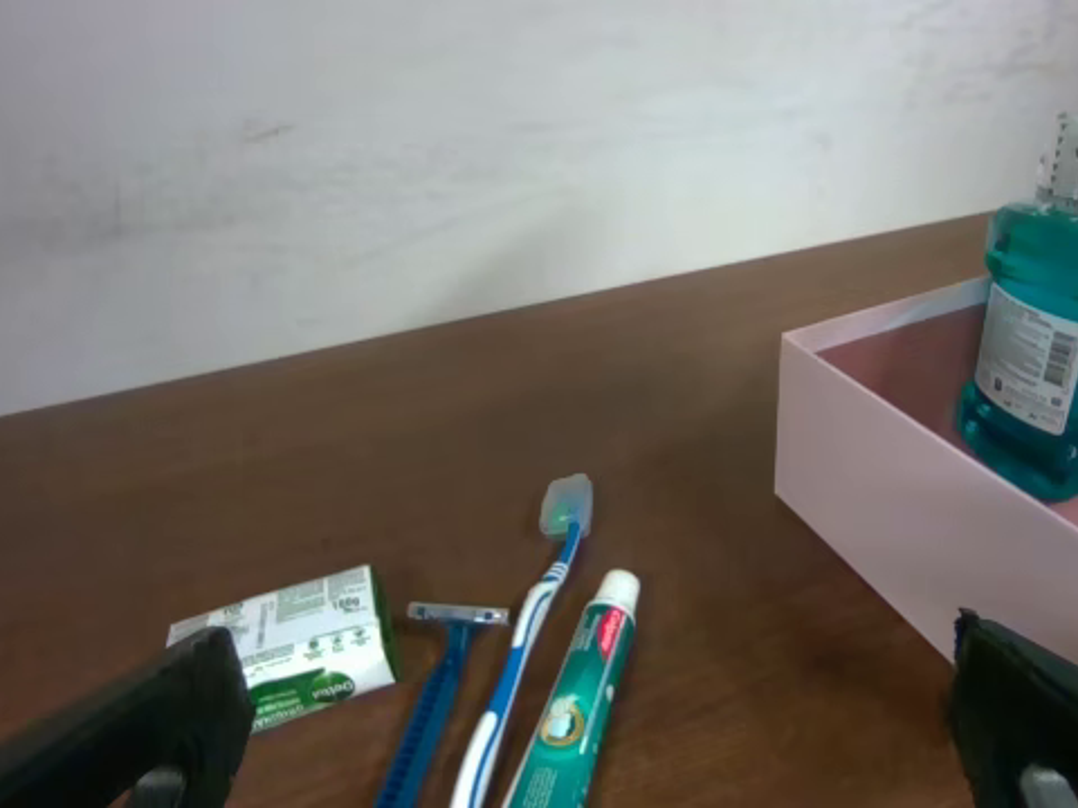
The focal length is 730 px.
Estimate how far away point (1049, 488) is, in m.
0.35
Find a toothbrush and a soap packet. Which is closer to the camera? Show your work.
Toothbrush: at (535, 595), depth ≈ 32.1 cm
Soap packet: at (299, 640), depth ≈ 29.0 cm
Depths: 29.0 < 32.1
Closer: soap packet
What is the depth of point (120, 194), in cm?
50.3
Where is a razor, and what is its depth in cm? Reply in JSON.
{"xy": [445, 672], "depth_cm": 30.0}
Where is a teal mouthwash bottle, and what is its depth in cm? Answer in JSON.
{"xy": [1052, 337], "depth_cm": 32.1}
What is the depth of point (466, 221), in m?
0.58
